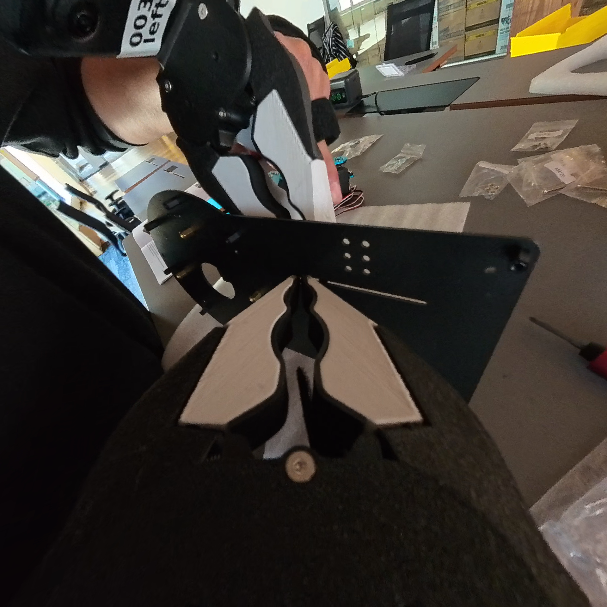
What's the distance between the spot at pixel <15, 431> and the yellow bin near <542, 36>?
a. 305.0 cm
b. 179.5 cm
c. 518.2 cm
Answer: b
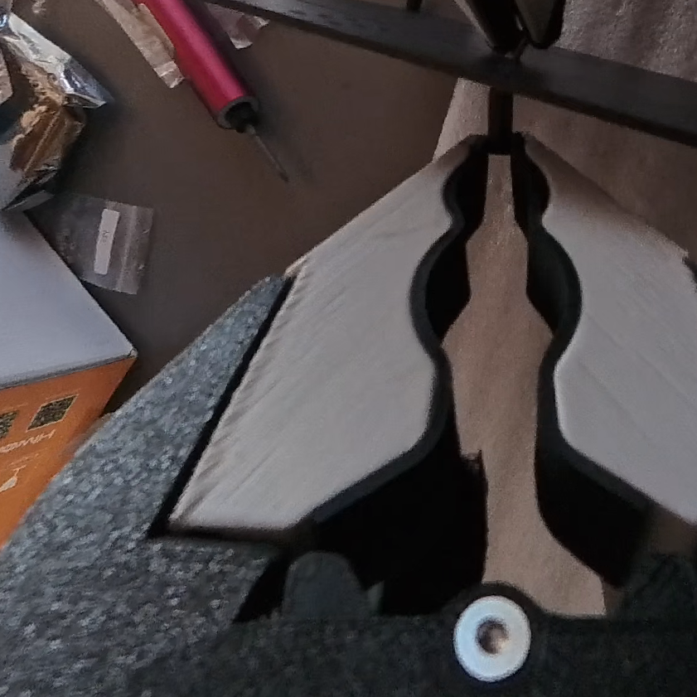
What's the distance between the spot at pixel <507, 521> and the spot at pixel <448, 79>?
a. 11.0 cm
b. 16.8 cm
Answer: b
